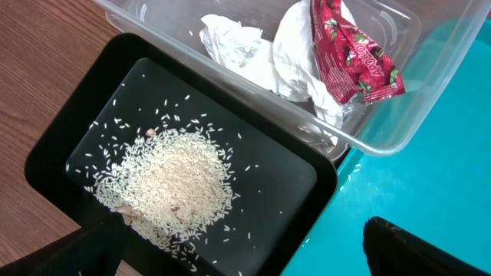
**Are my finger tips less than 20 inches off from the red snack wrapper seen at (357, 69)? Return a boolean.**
true

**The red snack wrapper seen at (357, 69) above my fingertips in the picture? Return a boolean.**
true

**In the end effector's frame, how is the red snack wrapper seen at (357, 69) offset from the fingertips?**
3.7 inches to the right, 1.3 inches up, 5.7 inches forward

